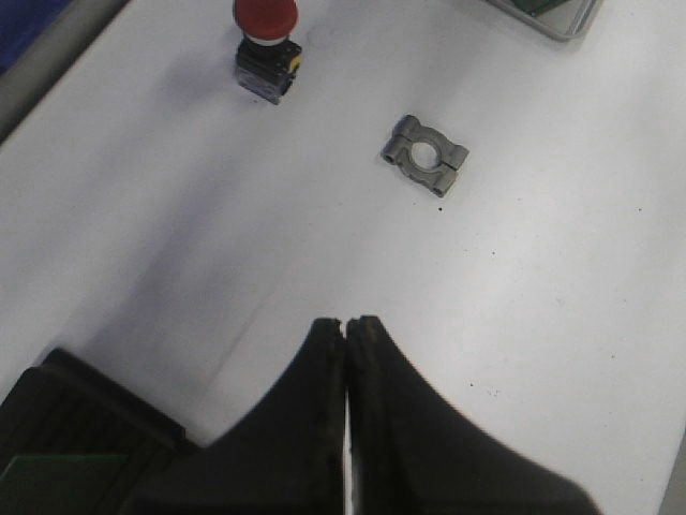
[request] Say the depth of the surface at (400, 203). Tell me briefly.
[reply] 37.6cm or so.
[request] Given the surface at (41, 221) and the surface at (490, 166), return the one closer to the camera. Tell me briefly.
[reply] Going with the surface at (41, 221).
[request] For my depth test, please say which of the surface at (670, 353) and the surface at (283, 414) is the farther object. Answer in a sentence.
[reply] My answer is the surface at (670, 353).
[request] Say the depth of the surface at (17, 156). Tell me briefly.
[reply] 35.1cm.
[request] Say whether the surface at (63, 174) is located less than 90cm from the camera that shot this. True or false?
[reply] True.
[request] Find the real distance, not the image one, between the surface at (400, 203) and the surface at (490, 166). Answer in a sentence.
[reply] It's about 7.6cm.
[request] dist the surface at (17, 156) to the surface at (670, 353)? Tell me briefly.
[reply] Looks like 46.2cm.
